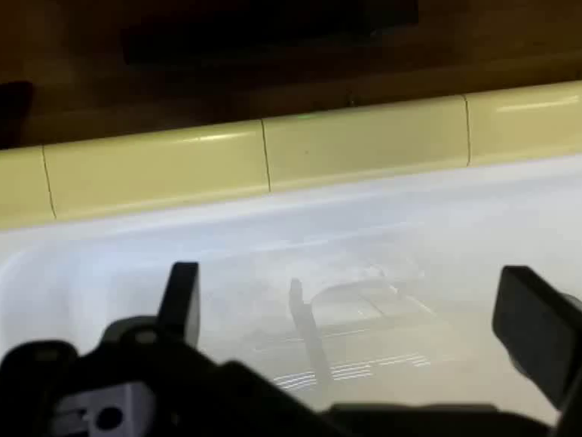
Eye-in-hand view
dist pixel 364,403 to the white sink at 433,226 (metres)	0.219
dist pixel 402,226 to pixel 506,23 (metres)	1.281
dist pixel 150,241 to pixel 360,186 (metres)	0.225
